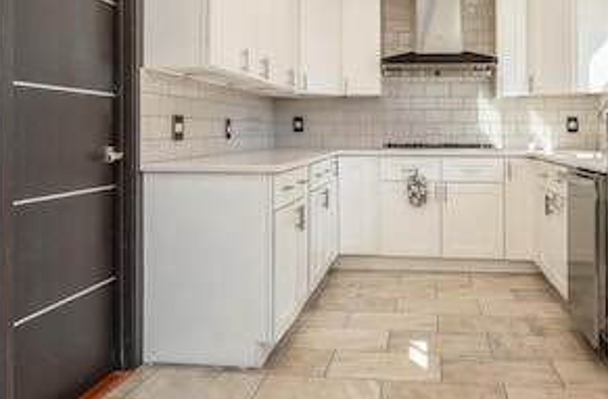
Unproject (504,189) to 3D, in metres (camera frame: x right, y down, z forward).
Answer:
(1.49, -0.08, 4.52)

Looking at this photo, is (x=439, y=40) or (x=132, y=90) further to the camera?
(x=439, y=40)

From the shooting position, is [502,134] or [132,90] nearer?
[132,90]

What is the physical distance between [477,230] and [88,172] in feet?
9.66

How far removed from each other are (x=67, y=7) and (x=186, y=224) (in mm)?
1029

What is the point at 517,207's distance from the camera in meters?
4.49

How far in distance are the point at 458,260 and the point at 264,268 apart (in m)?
2.38

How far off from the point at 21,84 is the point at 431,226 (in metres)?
3.22

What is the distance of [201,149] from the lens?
3622 mm

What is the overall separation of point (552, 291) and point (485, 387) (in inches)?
71.2

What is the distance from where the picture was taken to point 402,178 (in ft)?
15.4

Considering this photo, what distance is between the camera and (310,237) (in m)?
3.69

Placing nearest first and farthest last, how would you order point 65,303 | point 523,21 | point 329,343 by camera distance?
point 65,303 < point 329,343 < point 523,21

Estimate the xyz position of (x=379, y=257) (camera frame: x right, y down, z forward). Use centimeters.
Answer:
(60, 45, 487)

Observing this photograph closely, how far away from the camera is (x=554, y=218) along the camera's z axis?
3.72m

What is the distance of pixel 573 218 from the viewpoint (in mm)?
3112

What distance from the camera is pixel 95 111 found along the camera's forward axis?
264cm

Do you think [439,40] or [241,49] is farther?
[439,40]

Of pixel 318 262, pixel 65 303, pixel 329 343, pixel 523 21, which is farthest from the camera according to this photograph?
pixel 523 21

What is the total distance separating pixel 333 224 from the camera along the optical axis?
4.53 metres

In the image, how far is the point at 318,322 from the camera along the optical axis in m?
3.55

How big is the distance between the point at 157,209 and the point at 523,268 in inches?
116

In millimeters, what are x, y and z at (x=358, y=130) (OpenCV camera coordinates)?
(482, -605, 5355)
